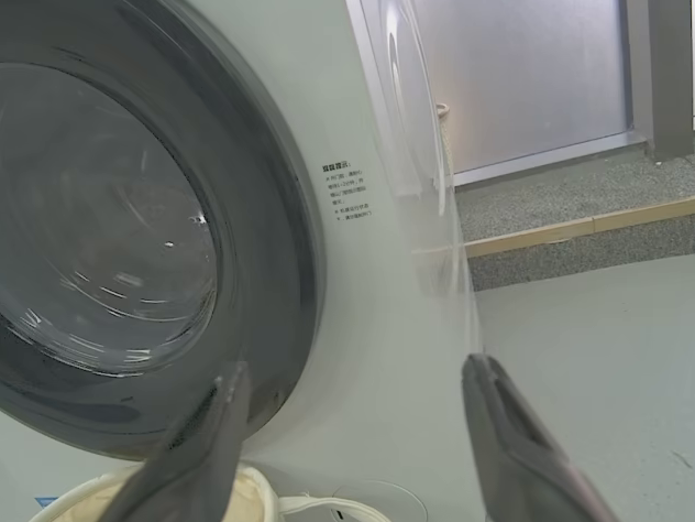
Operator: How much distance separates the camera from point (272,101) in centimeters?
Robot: Approximately 41.6 cm
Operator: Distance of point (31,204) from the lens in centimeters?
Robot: Approximately 55.1 cm
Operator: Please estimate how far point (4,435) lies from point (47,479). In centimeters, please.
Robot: Approximately 8.3 cm
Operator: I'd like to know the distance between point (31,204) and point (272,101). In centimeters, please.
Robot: Approximately 30.2 cm
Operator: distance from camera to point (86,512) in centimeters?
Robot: Approximately 60.4 cm
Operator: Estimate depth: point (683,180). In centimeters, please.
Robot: Approximately 106.8 cm
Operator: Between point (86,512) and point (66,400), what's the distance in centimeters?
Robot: Approximately 14.8 cm
